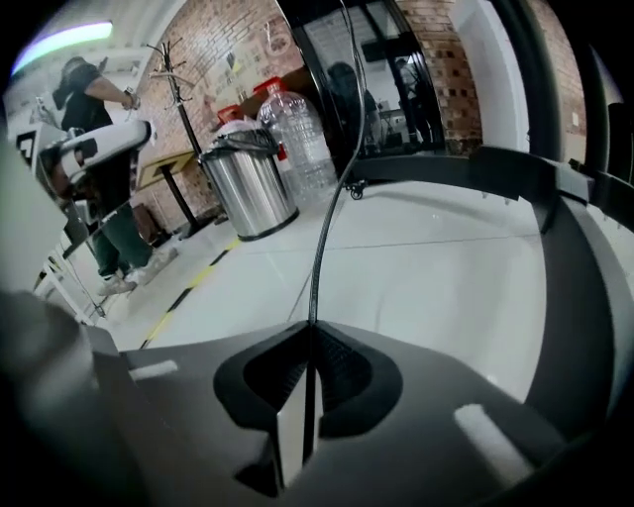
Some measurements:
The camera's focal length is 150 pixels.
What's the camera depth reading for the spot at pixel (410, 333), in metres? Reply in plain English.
0.120 m or so.
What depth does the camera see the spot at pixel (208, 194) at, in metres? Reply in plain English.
Its depth is about 1.385 m.
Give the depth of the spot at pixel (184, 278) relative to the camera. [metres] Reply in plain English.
It's roughly 0.393 m from the lens.
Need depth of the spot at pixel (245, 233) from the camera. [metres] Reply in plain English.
About 0.439 m from the camera.
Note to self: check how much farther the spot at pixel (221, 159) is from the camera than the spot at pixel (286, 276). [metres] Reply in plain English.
It's 0.050 m farther away.
